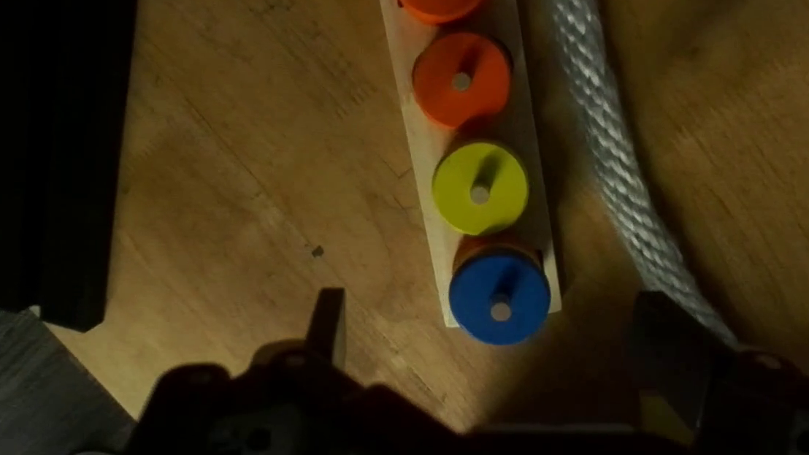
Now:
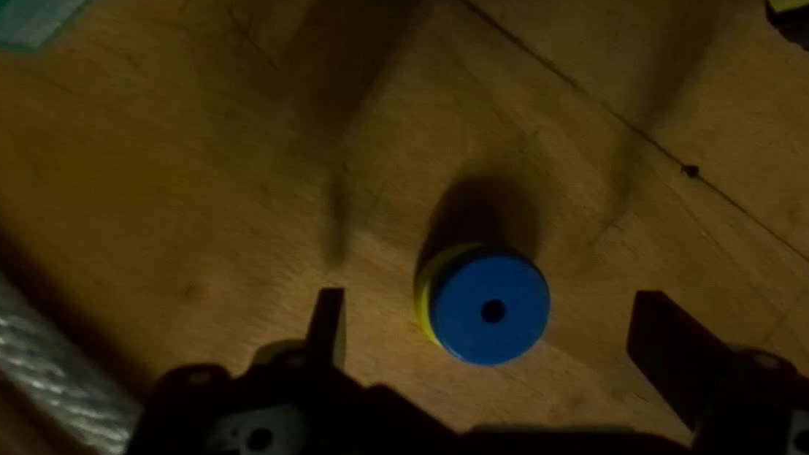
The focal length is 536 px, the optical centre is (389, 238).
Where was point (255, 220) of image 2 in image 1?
[782, 12]
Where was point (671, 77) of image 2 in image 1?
out of view
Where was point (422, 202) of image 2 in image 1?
out of view
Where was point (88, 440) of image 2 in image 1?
[594, 133]
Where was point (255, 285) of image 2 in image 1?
[752, 65]
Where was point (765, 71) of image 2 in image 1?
out of view
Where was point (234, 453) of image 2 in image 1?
on the gripper
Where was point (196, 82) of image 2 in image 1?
out of view
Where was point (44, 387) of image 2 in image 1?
[591, 79]
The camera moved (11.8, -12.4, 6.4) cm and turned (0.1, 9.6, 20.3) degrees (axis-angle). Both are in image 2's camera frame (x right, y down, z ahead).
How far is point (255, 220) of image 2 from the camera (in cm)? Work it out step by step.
In image 1: (782, 12)
Lens distortion: small
With the camera's turn undone = (782, 12) rotated by (-0.1, -9.6, -20.3) degrees = (570, -64)
Shift in x = 570 − 255 = 315 px
Pixels from centre = 570 − 389 = 181 px
Depth = (focal length × move right − pixels from centre × move ahead) ÷ shift = (536 × 11.8 − 181 × 6.4) ÷ 315 = (6324.8 − 1158.4) ÷ 315 = 5166.4 ÷ 315 = 16.4 cm
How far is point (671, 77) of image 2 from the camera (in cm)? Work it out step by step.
In image 1: out of view, so can't triangulate
Depth by eye ≈ 16.5 cm
